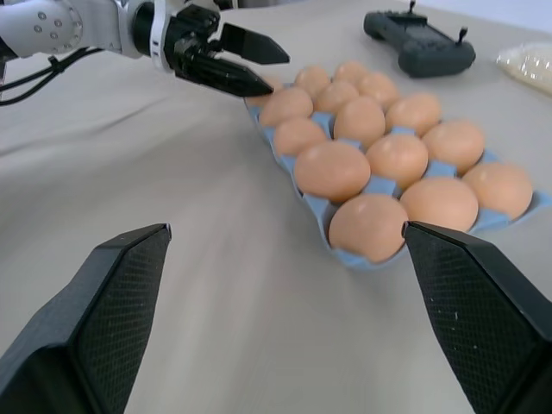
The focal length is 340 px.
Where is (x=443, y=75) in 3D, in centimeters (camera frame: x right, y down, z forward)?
(21.8, -16.6, 42.2)

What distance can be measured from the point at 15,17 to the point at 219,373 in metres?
0.290

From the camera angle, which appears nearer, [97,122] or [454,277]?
[454,277]

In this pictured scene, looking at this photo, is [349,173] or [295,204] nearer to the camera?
[349,173]

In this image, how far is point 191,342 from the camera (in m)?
0.183

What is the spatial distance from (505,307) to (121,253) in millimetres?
77

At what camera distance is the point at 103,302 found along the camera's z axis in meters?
0.063

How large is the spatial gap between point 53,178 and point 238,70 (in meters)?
0.192

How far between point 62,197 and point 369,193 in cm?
24.7

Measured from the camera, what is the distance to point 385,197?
19.5cm

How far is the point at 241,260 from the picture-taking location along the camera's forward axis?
8.85 inches

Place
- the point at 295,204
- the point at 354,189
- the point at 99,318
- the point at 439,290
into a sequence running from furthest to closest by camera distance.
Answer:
the point at 295,204 → the point at 354,189 → the point at 439,290 → the point at 99,318

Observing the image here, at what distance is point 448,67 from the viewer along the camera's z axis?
408 millimetres

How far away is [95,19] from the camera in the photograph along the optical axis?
0.271 metres

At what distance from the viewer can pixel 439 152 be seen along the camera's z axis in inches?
9.25

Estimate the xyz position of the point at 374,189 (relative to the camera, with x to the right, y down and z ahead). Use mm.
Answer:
(67, -12, 219)

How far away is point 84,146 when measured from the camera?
34.0cm

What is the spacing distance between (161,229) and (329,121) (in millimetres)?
218

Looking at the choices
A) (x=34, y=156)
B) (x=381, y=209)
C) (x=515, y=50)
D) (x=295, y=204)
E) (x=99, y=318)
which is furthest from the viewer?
(x=515, y=50)

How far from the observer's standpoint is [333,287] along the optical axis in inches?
8.10

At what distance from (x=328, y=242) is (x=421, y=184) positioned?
6.8cm

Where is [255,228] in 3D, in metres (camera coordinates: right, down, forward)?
(-0.011, 0.016, 0.247)

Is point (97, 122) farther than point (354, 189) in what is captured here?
Yes
